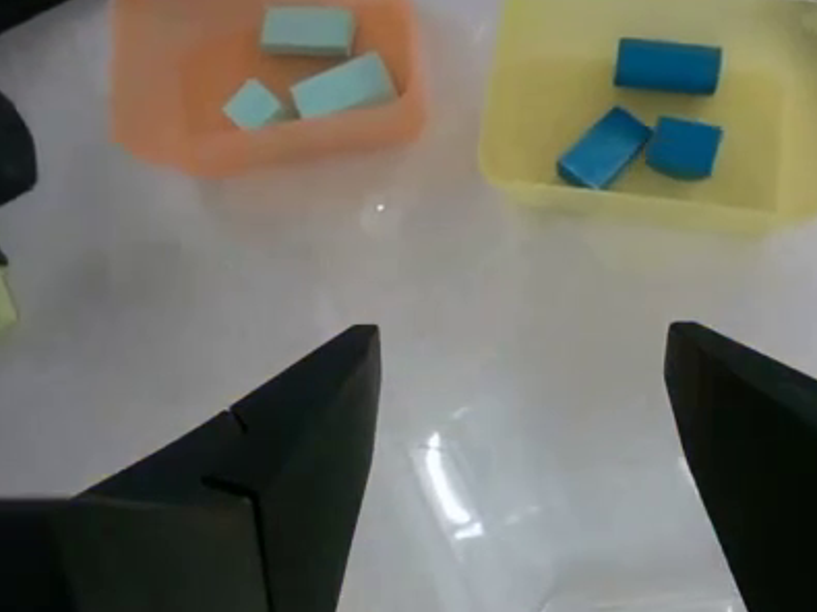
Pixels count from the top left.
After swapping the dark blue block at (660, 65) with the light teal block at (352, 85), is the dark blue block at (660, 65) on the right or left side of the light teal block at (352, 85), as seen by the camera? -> left
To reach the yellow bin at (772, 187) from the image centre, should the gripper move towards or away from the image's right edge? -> towards
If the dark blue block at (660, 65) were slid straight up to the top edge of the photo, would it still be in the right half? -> yes
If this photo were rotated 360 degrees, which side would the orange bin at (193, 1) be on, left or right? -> left
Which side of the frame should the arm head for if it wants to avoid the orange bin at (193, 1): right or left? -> right
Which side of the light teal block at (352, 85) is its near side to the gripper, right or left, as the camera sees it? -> right
